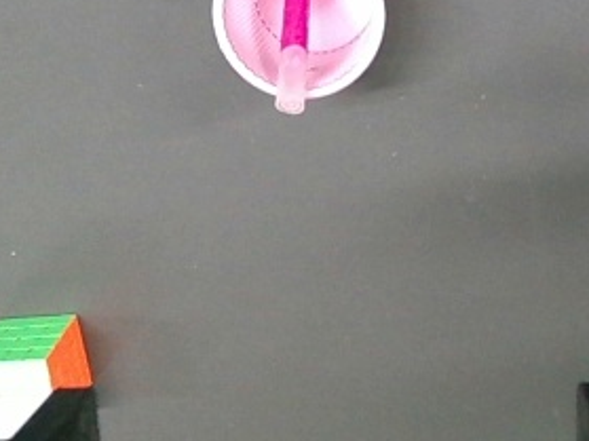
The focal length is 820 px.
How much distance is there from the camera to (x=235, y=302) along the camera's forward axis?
0.60m

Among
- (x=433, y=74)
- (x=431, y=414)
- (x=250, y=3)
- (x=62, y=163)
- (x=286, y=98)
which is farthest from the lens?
(x=431, y=414)

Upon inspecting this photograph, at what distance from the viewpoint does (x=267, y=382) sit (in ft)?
2.05

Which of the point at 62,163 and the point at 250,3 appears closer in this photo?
the point at 250,3

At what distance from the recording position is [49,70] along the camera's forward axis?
1.803 ft

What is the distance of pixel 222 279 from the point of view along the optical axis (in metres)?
0.59

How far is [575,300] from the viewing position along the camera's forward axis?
1.866 feet

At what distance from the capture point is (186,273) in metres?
0.60

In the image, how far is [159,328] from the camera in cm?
61.6

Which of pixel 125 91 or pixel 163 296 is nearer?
pixel 125 91

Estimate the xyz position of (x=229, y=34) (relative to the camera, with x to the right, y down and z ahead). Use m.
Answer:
(-0.034, -0.099, 0.436)

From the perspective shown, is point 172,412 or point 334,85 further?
point 172,412

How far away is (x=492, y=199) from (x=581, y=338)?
127 millimetres

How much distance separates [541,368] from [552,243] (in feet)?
0.32

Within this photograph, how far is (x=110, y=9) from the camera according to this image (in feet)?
1.74

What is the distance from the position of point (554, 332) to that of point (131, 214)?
1.012ft

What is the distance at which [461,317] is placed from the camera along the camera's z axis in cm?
58.5

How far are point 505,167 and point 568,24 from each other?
104 mm

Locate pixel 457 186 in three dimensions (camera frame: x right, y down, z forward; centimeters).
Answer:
(11.0, -2.3, 54.7)

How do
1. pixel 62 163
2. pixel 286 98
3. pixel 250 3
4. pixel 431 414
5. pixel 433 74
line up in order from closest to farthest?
pixel 286 98 < pixel 250 3 < pixel 433 74 < pixel 62 163 < pixel 431 414

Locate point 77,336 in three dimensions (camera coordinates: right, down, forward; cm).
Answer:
(-15.2, 8.1, 61.6)

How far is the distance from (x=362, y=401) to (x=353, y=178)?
0.577 feet

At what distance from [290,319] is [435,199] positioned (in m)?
0.14
